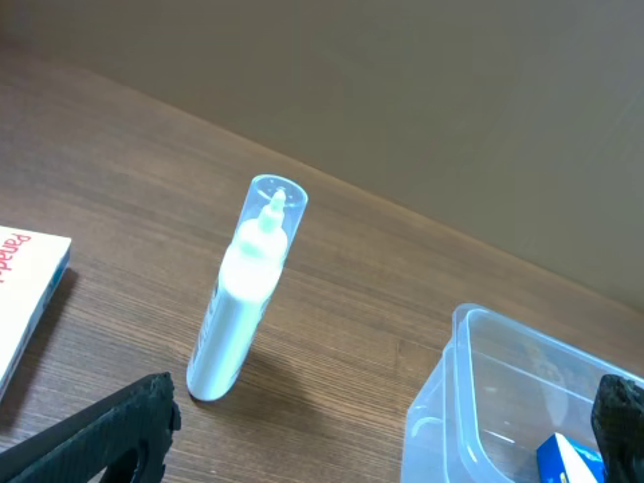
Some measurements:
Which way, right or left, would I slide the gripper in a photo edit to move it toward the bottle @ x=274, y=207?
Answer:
left
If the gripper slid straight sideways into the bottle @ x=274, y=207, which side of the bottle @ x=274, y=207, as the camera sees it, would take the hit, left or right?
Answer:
right
